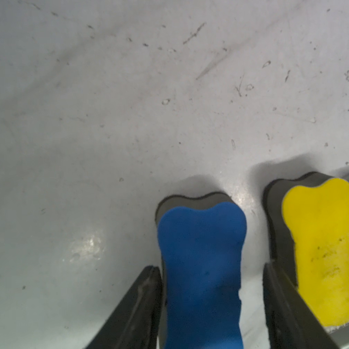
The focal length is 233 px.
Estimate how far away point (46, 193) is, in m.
0.094
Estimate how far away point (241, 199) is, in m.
0.114
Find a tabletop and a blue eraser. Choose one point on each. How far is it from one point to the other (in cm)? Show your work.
Tabletop: at (40, 112), depth ≈ 9.0 cm
Blue eraser: at (201, 293), depth ≈ 8.8 cm
Offset across the image ≈ 8.9 cm
Depth offset = 9.0 − 8.8 = 0.2 cm
Distance = √(offset across the image² + depth offset²) = √(8.9² + 0.2²) = 8.9 cm
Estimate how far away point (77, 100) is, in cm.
9.2
